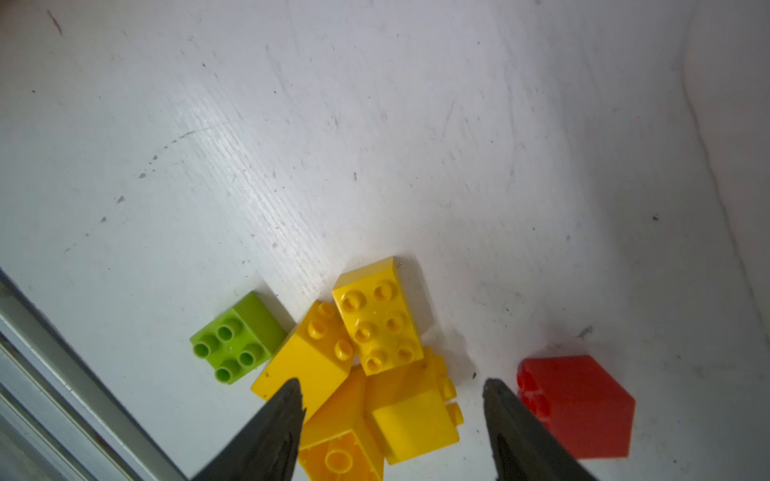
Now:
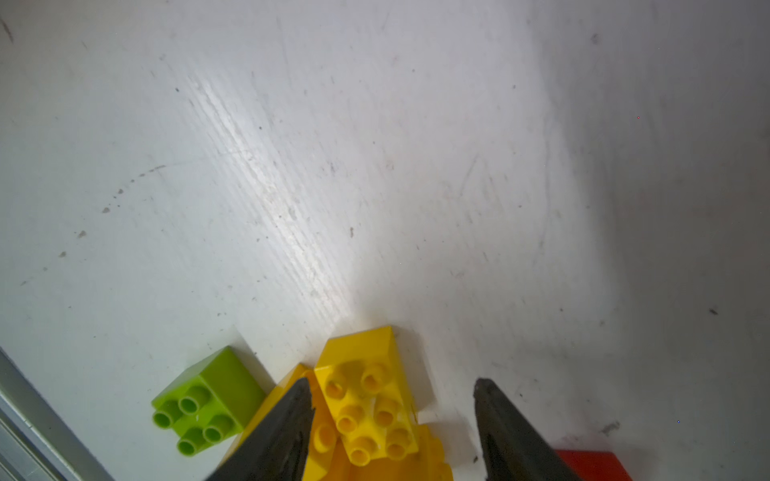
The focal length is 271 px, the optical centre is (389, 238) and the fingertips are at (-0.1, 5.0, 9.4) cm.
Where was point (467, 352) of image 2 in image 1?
[459, 275]
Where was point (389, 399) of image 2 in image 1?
[396, 311]
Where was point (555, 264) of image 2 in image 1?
[525, 189]
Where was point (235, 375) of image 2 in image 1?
[259, 317]
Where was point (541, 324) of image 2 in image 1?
[518, 243]
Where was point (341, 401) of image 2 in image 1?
[356, 315]
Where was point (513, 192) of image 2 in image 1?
[485, 130]
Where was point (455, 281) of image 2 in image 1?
[444, 212]
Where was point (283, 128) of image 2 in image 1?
[293, 91]
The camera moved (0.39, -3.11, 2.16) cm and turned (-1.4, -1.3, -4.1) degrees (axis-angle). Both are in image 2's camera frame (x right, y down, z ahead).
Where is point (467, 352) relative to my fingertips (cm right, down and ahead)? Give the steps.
Match in image 1: (459, 275)
Lens distortion: small
Corrected for the turn = (459, 275) rotated by (1.4, 1.3, 4.1) degrees = (463, 274)
Disparity in y = 274 - 352 = -78 px
Pixels from centre = 274 - 238 = 36 px
Depth = (focal length * move down - pixels from centre * move ahead) / disparity = (271 * (-3.11) - 36 * 2.16) / (-78) = (-842.81 - 77.76) / (-78) = -920.57 / (-78) = 11.8 cm
Right of the camera ≈ 3.4 cm
Down from the camera ≈ 4.7 cm
From the fingertips = (right, down, depth) - fingertips = (3.4, 4.7, 11.8) - (-0.1, 5.0, 9.4) = (3.5, -0.3, 2.4) cm
Between the fingers? no
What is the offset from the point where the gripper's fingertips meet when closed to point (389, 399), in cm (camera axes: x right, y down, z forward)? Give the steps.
Match in image 1: (396, 311)
Lens distortion: small
Corrected for the turn = (396, 311) rotated by (1.4, 1.3, 4.1) degrees = (397, 305)
Disparity in y = 305 - 399 = -94 px
Pixels from centre = 305 - 238 = 67 px
Depth = (focal length * move down - pixels from centre * move ahead) / disparity = (271 * (-3.11) - 67 * 2.16) / (-94) = (-842.81 - 144.72) / (-94) = -987.53 / (-94) = 10.5 cm
Right of the camera ≈ 0.0 cm
Down from the camera ≈ 5.9 cm
From the fingertips = (right, down, depth) - fingertips = (0.0, 5.9, 10.5) - (-0.1, 5.0, 9.4) = (0.1, 0.9, 1.1) cm
Between the fingers? maybe
